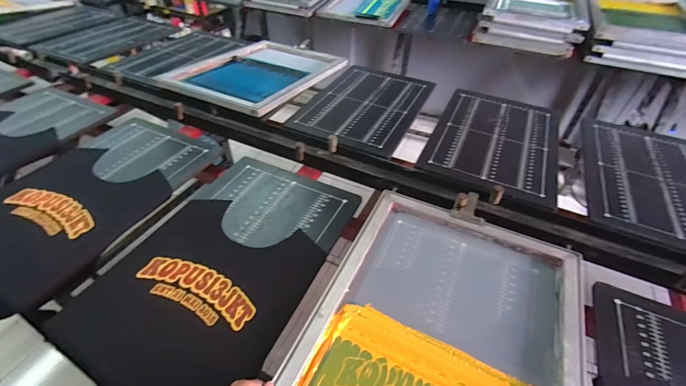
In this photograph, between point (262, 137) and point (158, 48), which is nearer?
point (262, 137)

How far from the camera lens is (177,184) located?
910 mm

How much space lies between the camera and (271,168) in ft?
3.230

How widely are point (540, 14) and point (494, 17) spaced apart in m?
0.225

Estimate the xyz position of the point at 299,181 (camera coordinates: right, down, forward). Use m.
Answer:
(-0.122, -0.032, 0.937)

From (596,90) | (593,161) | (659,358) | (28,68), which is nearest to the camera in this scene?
(659,358)

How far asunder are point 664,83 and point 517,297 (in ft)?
6.228

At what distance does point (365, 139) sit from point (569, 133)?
191.5cm

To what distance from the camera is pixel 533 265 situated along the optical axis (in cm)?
74.6

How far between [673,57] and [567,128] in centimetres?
85.3

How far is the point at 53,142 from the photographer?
1.033m

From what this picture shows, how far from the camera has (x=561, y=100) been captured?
2.218 m

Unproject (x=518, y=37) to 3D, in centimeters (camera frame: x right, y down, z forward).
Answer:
(83.6, -74.1, 157.7)

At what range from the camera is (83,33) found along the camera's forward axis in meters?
1.650

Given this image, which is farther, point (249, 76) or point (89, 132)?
point (249, 76)

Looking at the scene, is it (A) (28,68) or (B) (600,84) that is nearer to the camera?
(A) (28,68)

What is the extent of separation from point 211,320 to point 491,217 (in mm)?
664

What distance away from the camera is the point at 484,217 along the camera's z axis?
0.808 m

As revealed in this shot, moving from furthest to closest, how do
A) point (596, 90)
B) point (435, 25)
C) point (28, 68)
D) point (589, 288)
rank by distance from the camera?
point (596, 90)
point (435, 25)
point (28, 68)
point (589, 288)

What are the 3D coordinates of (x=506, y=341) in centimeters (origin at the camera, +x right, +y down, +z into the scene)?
(31.0, 28.1, 63.0)

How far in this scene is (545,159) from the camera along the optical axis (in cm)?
104.1

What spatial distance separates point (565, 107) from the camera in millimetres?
2243

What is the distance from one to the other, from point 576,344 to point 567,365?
4.9cm
